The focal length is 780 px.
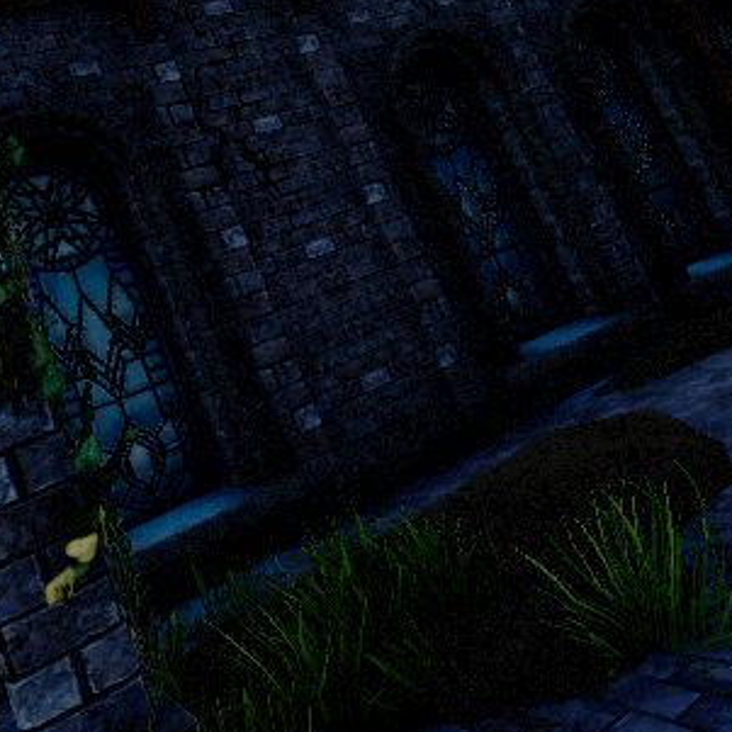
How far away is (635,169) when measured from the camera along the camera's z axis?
1149cm

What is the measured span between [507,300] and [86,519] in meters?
7.54

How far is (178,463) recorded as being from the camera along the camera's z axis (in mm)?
7662

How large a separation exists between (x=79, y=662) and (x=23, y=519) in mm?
578

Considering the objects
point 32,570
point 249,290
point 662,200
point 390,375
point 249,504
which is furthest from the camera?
point 662,200

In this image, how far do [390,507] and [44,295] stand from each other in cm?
385

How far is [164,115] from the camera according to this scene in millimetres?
7592

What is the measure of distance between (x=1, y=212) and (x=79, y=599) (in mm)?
1611

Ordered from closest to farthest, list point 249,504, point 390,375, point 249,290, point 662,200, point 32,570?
1. point 32,570
2. point 249,504
3. point 249,290
4. point 390,375
5. point 662,200

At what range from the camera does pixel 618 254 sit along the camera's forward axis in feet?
33.9

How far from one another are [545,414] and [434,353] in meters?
1.42

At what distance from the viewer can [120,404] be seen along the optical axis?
745cm

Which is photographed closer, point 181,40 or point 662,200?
point 181,40

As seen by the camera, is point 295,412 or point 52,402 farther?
point 295,412

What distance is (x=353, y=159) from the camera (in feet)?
28.4

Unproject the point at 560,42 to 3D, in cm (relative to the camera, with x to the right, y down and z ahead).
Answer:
(262, -441, 1046)

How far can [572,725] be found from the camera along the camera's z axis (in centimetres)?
330

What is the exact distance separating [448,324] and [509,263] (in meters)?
1.69

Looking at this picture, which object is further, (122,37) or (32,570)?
(122,37)

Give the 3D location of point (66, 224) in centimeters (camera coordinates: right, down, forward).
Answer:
(-302, -141, 741)

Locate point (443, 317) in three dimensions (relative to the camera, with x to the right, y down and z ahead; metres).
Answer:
(0.82, -0.59, 8.88)

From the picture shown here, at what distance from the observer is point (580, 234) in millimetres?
9867

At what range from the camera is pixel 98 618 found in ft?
10.4
